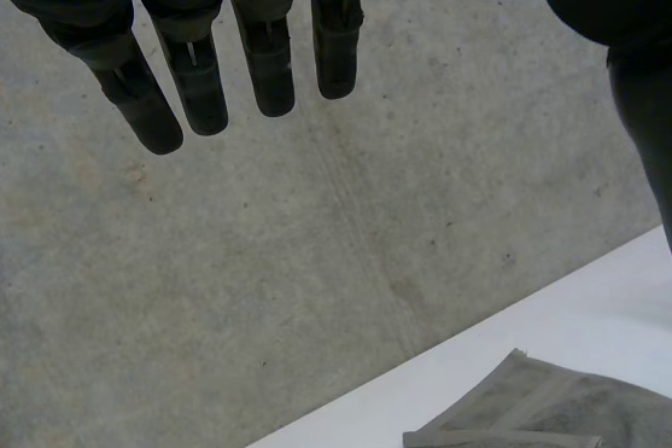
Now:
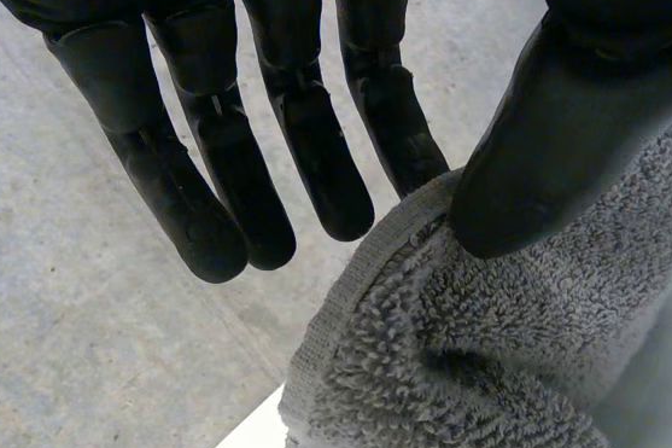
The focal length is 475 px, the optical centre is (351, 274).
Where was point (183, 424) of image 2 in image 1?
[320, 369]
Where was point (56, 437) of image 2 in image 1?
[219, 351]
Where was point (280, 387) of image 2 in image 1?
[409, 360]
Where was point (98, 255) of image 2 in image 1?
[285, 201]
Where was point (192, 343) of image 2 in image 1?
[344, 300]
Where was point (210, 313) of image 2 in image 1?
[367, 277]
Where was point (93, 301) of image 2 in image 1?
[272, 242]
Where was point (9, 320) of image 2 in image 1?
[203, 243]
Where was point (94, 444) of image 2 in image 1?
[246, 365]
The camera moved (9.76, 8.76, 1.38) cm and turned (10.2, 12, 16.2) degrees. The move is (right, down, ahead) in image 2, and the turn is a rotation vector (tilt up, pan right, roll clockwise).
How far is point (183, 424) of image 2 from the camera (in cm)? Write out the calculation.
Same point in image 1: (320, 369)
Lens distortion: small
With the camera's turn undone = (320, 369) rotated by (-10.2, -12, -16.2) degrees = (257, 485)
Parallax in x = 257 - 183 = 74 px
Pixels from centre = 257 - 351 = -94 px
Depth = (focal length * move right - pixels from centre * move ahead) / parallax = (475 * 9.76 - (-94) * 1.38) / 74 = (4636 - (-129.72)) / 74 = 4765.72 / 74 = 64.4 cm
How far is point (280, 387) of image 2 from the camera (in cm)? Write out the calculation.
Same point in image 1: (409, 360)
Lens distortion: small
With the camera's turn undone = (409, 360) rotated by (-10.2, -12, -16.2) degrees = (345, 443)
Parallax in x = 345 - 280 = 65 px
Pixels from centre = 345 - 351 = -6 px
Depth = (focal length * move right - pixels from centre * move ahead) / parallax = (475 * 9.76 - (-6) * 1.38) / 65 = (4636 - (-8.28)) / 65 = 4644.28 / 65 = 71.5 cm
